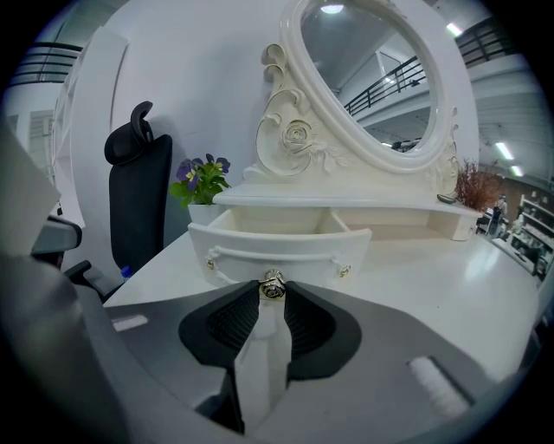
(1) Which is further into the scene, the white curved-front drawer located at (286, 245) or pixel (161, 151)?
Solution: pixel (161, 151)
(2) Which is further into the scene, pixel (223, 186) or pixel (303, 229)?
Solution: pixel (223, 186)
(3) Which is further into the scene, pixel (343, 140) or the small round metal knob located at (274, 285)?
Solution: pixel (343, 140)
